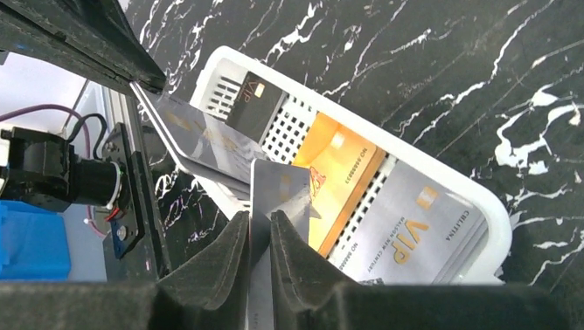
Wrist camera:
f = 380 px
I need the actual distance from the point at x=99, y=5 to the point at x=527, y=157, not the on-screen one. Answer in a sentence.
That's roughly 21.0 cm.
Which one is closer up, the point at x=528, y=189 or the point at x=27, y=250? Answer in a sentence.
The point at x=528, y=189 sits closer.
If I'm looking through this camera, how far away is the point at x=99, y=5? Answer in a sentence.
I'd estimate 15.6 cm.
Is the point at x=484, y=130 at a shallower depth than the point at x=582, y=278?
no
